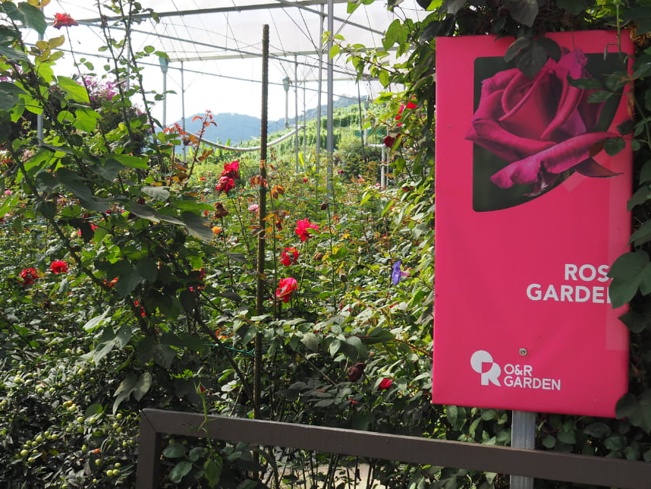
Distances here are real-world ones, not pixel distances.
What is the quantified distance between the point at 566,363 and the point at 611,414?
13 centimetres

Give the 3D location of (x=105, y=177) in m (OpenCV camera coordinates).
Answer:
(-0.50, -0.15, 1.42)

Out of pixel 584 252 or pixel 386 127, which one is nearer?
pixel 584 252

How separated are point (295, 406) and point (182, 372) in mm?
379

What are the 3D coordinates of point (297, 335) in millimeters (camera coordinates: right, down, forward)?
(-75, 244, 1709)

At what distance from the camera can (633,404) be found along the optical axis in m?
1.33

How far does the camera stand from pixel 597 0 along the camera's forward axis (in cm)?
144

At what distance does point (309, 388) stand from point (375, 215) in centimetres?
180

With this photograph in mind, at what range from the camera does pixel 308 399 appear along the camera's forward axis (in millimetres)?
1903

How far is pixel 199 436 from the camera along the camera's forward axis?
5.03ft

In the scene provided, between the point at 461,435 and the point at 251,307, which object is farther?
the point at 251,307

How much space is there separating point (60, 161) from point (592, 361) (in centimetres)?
135

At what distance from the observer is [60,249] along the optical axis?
169 centimetres

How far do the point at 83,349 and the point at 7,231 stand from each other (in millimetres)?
1217

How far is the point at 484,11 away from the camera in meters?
1.41

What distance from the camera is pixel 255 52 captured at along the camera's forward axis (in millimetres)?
14193

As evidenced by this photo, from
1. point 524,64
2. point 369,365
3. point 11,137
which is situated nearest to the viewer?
point 524,64

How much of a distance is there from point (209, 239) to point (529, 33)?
811 millimetres

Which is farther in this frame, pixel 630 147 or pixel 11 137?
pixel 11 137

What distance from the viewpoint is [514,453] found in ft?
4.37

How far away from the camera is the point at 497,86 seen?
1352 millimetres

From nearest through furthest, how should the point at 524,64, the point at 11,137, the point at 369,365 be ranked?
1. the point at 524,64
2. the point at 11,137
3. the point at 369,365

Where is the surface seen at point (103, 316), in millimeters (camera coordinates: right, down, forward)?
(-621, 200, 1758)
